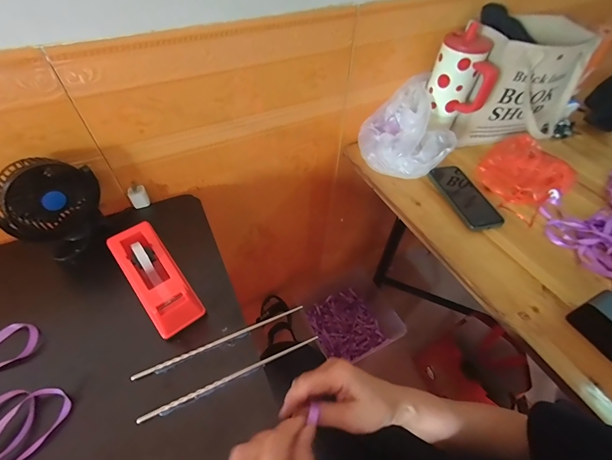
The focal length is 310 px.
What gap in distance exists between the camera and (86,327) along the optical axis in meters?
0.427

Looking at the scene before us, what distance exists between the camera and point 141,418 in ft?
1.137

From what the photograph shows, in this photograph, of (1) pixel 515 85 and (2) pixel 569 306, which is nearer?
(2) pixel 569 306

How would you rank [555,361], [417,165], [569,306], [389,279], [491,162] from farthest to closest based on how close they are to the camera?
[389,279]
[491,162]
[417,165]
[569,306]
[555,361]

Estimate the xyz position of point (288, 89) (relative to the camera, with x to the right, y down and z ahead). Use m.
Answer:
(-0.033, -0.254, 0.561)

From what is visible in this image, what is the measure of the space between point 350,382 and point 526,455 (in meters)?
0.208

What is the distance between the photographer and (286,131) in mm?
618

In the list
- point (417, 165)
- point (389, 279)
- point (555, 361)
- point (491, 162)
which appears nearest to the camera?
point (555, 361)

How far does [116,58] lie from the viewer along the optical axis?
0.409 metres

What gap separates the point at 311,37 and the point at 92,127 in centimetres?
36.8

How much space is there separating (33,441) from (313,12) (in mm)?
663

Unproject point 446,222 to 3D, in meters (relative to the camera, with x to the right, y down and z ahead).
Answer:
(0.265, -0.015, 0.584)

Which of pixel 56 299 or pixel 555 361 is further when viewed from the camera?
pixel 56 299

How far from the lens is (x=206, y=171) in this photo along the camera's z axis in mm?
606

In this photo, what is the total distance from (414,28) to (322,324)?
3.113 feet

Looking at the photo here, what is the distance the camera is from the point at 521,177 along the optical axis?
65.6cm

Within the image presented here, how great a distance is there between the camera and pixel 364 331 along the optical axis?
117.1 centimetres

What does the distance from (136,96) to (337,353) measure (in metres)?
0.970

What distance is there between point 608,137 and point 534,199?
0.448 meters

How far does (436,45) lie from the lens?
64.3 cm

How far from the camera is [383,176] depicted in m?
0.663

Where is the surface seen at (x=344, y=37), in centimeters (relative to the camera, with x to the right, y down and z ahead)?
(6.8, -33.9, 54.6)
